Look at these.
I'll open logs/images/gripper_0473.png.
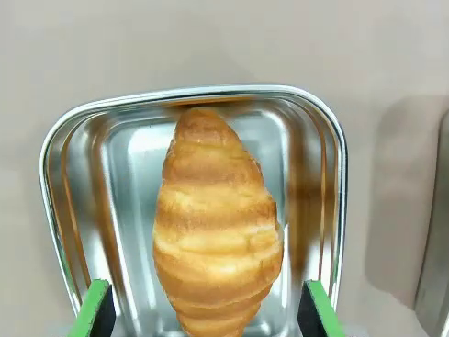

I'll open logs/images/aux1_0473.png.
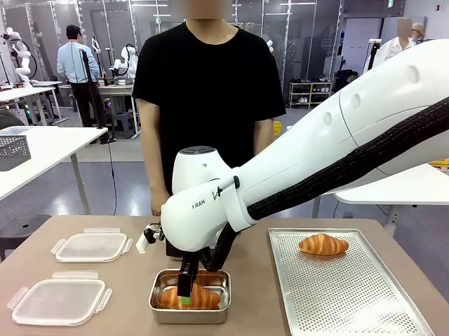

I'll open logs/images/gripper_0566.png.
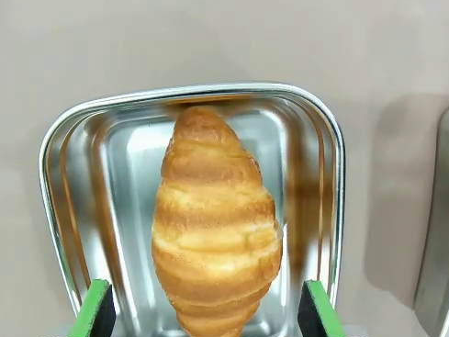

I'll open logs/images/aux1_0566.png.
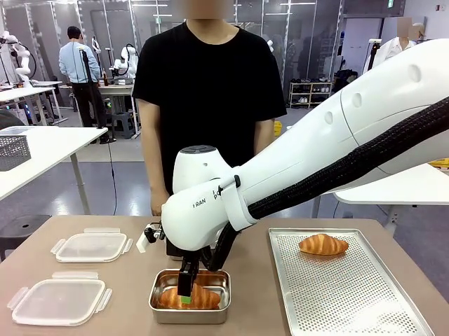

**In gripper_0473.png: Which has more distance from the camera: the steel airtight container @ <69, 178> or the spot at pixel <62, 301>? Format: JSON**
{"answer": "spot at pixel <62, 301>"}

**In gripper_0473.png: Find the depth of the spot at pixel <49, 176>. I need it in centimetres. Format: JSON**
{"answer_cm": 13}

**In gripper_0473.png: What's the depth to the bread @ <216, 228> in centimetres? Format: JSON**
{"answer_cm": 15}

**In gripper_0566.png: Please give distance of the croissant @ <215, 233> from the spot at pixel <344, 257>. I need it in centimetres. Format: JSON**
{"answer_cm": 10}

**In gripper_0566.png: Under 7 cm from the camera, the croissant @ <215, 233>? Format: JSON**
{"answer": false}

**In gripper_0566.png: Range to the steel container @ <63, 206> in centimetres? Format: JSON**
{"answer_cm": 14}

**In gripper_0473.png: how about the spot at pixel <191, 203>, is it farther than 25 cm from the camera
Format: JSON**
{"answer": false}

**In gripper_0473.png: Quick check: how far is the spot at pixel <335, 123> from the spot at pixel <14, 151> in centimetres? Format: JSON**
{"answer_cm": 18}

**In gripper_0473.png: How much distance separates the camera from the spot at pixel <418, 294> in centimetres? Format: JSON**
{"answer_cm": 21}

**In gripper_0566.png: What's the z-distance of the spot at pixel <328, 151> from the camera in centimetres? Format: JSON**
{"answer_cm": 14}

